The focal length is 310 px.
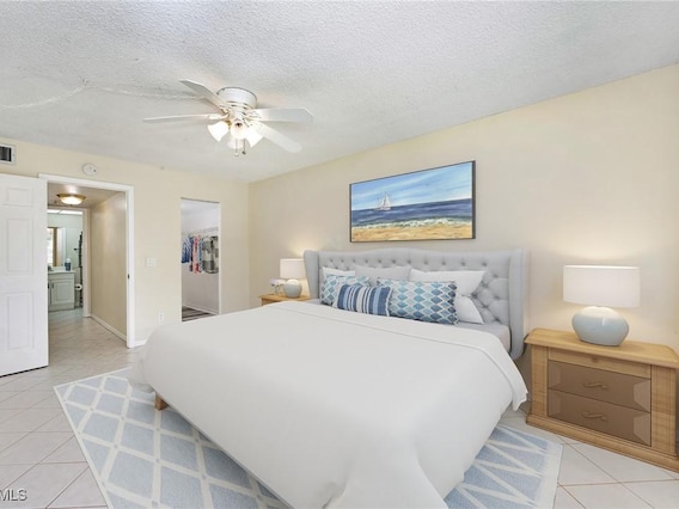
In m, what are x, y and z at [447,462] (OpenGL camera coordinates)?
(0.40, -0.78, -1.19)

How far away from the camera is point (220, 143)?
3.28 meters

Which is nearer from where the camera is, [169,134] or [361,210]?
[169,134]

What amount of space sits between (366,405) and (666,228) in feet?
7.72

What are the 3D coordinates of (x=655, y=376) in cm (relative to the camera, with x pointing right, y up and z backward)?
(179, -70, -185)

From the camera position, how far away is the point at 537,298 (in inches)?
102

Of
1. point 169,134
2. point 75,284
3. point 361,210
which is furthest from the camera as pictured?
point 75,284

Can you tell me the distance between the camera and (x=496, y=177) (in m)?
2.79

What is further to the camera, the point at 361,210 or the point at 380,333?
the point at 361,210

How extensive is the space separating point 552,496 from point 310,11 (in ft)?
8.77

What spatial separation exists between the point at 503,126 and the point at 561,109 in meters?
0.40

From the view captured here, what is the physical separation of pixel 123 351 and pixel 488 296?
4.13 meters

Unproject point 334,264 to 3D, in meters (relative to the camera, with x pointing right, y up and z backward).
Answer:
(-0.08, -0.12, -3.84)

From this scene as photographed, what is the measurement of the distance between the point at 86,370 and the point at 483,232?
13.5 ft

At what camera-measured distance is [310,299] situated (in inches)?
154

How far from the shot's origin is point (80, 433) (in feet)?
6.52

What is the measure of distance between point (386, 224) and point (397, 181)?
0.47m

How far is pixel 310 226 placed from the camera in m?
4.30

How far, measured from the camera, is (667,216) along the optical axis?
2.12 m

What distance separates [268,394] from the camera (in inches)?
53.1

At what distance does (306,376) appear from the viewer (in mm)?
1375

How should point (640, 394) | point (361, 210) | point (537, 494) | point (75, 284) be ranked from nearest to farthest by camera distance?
point (537, 494)
point (640, 394)
point (361, 210)
point (75, 284)

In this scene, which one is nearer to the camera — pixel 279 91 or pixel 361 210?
pixel 279 91
